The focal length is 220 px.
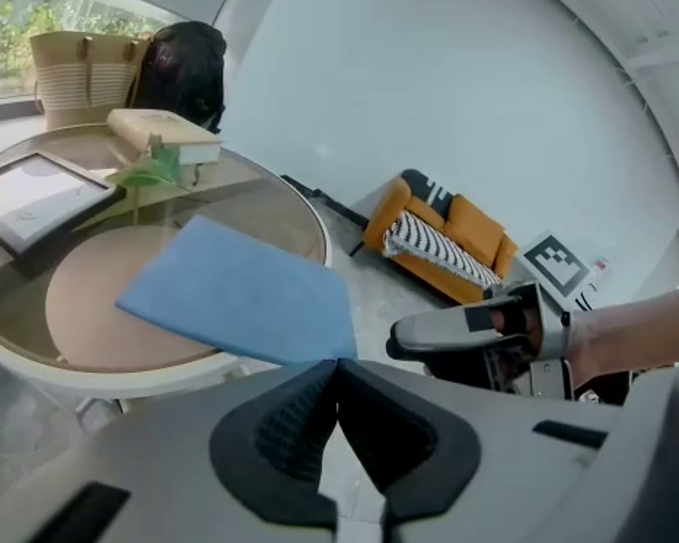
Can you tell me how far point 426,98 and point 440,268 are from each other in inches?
51.29

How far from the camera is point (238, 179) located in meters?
0.429

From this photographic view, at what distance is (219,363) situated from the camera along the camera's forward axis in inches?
6.18

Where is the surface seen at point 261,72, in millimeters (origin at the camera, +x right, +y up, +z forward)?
(-603, 1531, 1259)

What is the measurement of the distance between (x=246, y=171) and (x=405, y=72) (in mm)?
1647

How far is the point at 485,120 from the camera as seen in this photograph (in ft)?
4.323

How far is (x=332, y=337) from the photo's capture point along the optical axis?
221 mm

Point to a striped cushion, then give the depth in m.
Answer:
(437, 242), 1.284 m

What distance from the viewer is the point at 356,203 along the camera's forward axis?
1.892 meters

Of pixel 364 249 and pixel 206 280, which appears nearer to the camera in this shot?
pixel 206 280

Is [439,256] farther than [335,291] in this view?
Yes

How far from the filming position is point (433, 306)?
1.520 meters

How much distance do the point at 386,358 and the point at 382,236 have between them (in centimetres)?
66.2

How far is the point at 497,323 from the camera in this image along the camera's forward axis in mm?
160

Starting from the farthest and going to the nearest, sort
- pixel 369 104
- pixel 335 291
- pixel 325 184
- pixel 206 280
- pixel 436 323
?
pixel 325 184 → pixel 369 104 → pixel 335 291 → pixel 206 280 → pixel 436 323

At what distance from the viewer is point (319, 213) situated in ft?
5.721

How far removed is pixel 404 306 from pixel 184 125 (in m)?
1.324

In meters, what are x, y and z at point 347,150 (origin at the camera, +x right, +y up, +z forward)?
(0.069, 0.997, 1.660)
